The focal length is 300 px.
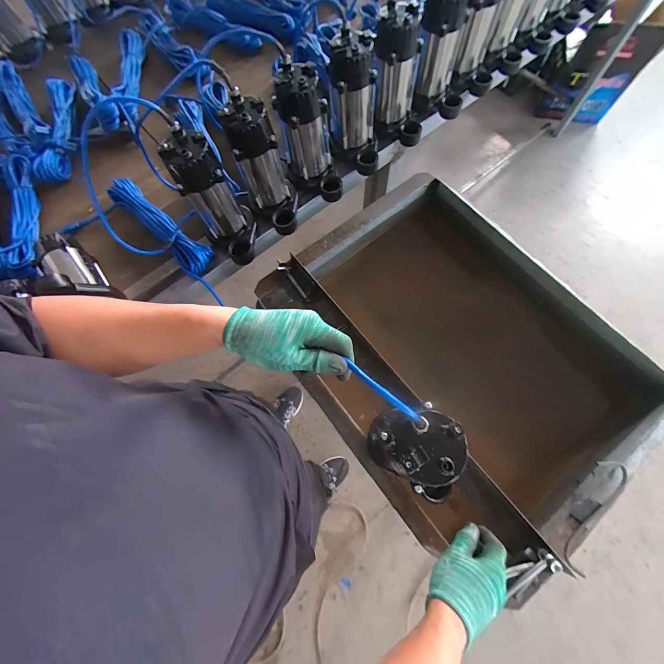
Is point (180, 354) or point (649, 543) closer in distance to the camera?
point (180, 354)

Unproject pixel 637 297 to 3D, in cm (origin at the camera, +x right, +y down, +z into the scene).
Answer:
(154.7, -17.3, 153.7)

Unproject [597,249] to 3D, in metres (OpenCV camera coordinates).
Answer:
(1.407, -0.436, 1.607)

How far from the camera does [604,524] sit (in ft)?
3.948

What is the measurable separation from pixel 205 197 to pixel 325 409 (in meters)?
0.494

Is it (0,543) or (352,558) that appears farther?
(352,558)

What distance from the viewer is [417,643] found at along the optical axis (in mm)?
335

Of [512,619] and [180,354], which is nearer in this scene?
[180,354]

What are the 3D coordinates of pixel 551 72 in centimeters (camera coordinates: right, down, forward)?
(130.3, -154.2, 180.0)

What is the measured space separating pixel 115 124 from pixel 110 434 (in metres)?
1.014

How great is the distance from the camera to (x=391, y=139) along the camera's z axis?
0.819m

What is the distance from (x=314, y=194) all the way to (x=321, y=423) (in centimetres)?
97.8

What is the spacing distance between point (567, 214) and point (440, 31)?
4.847 ft

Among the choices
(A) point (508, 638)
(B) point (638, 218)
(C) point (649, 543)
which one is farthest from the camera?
(B) point (638, 218)

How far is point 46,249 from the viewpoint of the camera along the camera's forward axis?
68.4 centimetres

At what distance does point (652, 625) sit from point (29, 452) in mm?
2079

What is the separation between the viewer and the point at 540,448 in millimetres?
723

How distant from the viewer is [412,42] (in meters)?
0.651

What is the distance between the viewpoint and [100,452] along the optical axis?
0.208 m

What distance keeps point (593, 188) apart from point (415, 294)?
1.783 metres

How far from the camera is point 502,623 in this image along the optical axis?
1102mm

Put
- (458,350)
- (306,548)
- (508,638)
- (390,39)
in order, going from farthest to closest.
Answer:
(508,638) → (458,350) → (390,39) → (306,548)

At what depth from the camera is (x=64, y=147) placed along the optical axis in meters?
0.839
